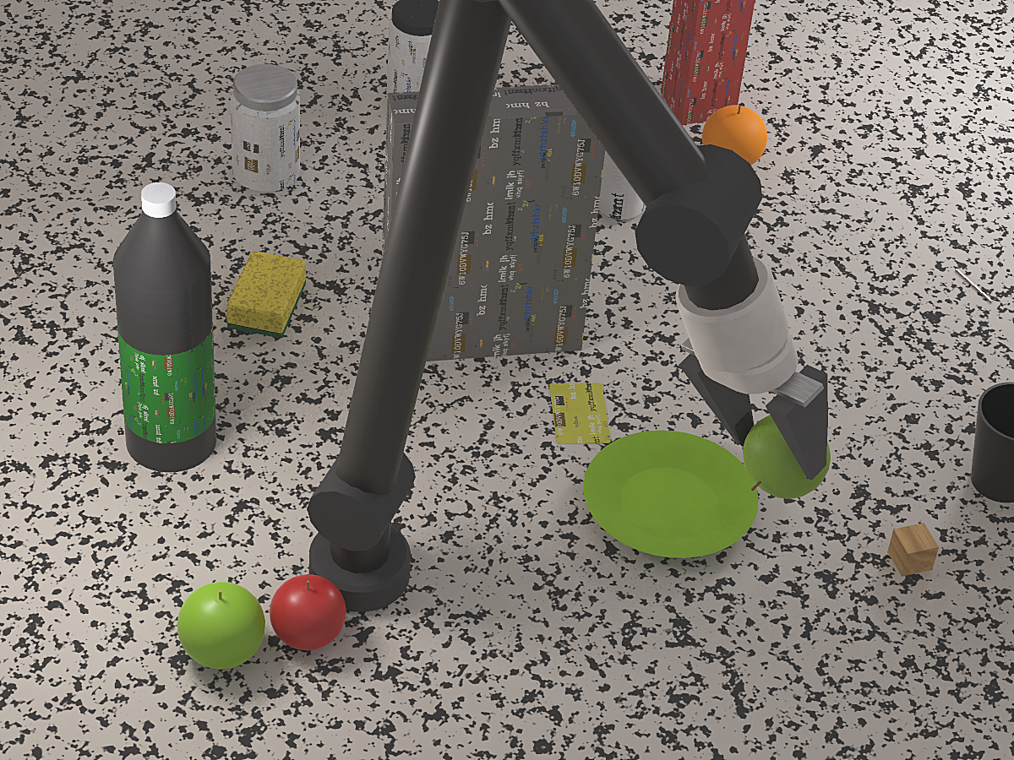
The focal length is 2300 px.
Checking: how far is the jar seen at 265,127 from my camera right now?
8.1 feet
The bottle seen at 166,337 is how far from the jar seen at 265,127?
1.4 feet
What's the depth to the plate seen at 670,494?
7.3 feet
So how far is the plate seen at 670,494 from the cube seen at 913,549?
0.8 feet
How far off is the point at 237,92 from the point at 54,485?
1.7 feet
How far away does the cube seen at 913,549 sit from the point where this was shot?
7.1 feet
